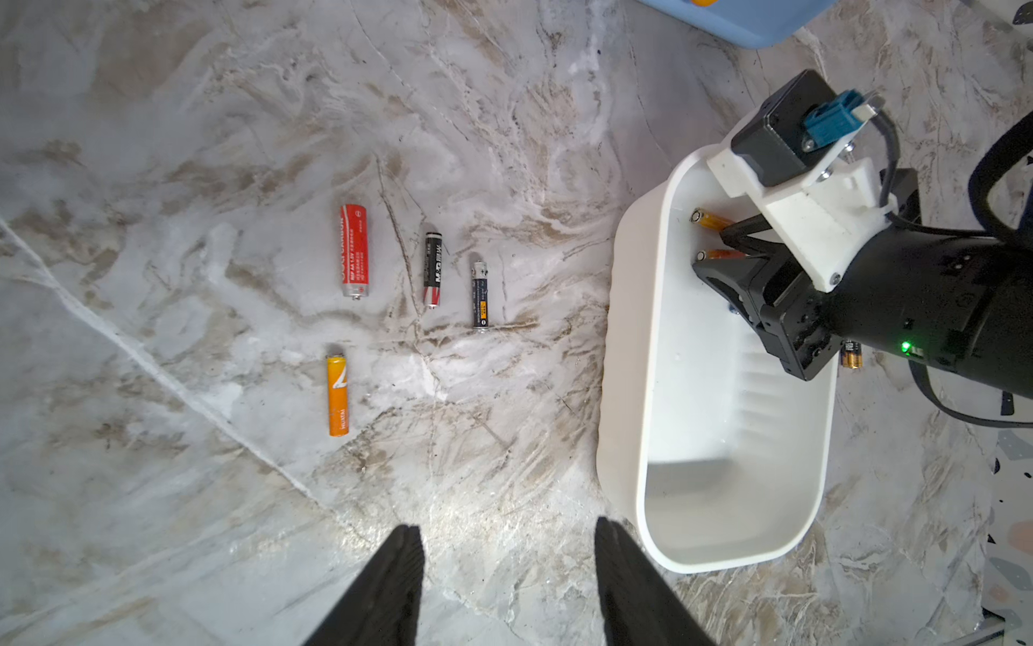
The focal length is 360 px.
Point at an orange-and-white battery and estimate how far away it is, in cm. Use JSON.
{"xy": [335, 362], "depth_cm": 20.6}
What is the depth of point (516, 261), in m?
0.246
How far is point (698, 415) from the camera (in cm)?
30.1
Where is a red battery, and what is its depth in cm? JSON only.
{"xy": [353, 213], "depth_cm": 20.2}
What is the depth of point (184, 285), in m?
0.188
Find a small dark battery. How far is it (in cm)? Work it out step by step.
Location: (479, 265)
Edge pixels: (479, 261), (481, 330)
Size in the image = sqrt((481 - 479)**2 + (330 - 261)**2) = 69 px
Physical size ~ 4.2 cm
Depth = focal length * physical size / size in the image = 360 * 4.2 / 69 = 21.9 cm
